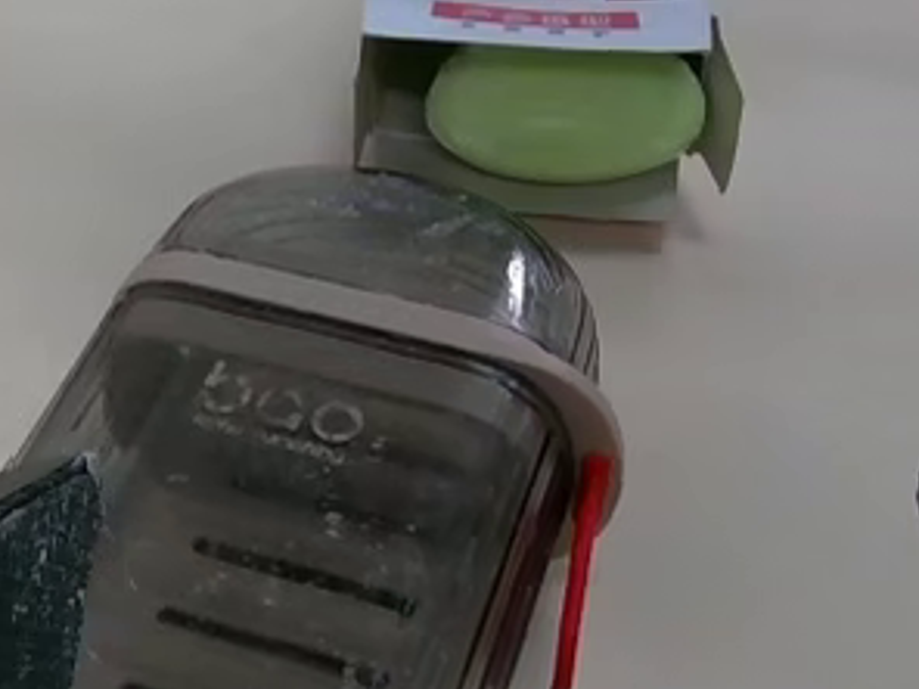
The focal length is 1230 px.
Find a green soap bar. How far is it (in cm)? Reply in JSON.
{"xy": [566, 110], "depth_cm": 20.8}
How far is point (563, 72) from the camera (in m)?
0.21
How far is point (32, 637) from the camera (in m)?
0.08
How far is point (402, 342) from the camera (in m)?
0.15
